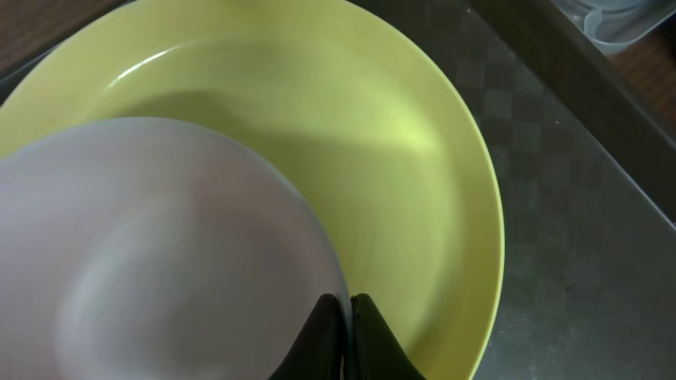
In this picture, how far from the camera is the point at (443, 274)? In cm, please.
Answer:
13.2 cm.
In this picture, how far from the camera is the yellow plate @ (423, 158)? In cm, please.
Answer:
13.9 cm.
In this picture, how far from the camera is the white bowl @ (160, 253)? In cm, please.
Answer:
12.2 cm.
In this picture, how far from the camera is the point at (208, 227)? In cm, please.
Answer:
12.2 cm.
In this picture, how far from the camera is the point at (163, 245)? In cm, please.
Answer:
12.2 cm.
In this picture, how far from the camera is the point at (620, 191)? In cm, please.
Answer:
13.8 cm.
